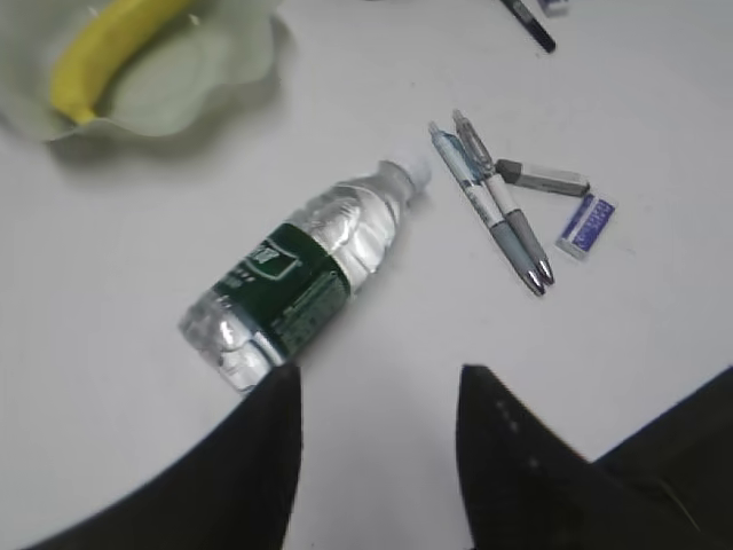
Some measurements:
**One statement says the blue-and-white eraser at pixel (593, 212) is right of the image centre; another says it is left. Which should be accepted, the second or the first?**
The first

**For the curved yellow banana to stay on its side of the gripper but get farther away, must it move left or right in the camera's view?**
Left

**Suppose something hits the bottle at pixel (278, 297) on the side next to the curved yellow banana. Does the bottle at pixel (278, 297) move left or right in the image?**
Right

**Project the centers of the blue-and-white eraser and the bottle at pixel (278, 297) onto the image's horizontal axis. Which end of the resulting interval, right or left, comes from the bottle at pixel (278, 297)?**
Left

